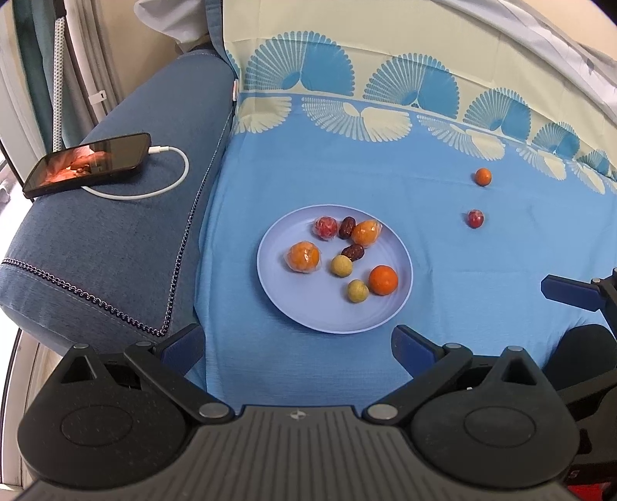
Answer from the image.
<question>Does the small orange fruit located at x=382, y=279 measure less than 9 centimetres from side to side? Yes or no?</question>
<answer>yes</answer>
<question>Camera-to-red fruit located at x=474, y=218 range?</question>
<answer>42 centimetres</answer>
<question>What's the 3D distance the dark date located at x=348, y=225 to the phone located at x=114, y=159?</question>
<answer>30 centimetres</answer>
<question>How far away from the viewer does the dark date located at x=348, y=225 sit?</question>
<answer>39 centimetres</answer>
